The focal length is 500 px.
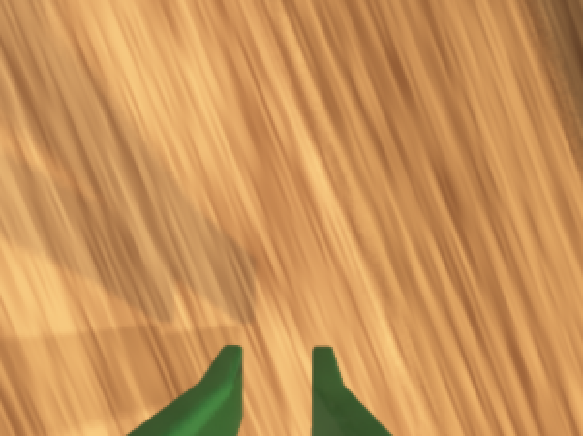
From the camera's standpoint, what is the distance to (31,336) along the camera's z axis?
18.9cm

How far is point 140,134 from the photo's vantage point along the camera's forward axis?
176 millimetres

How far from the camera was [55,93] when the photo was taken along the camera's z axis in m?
0.176

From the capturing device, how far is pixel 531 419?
18.5 centimetres

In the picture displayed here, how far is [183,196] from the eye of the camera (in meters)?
0.179

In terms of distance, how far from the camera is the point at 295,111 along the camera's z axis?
6.79 inches

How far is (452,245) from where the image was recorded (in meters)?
0.177

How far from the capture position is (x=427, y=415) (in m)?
0.186

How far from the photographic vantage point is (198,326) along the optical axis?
185mm

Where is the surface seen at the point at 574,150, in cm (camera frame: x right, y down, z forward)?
(9.9, -2.4, 17.0)
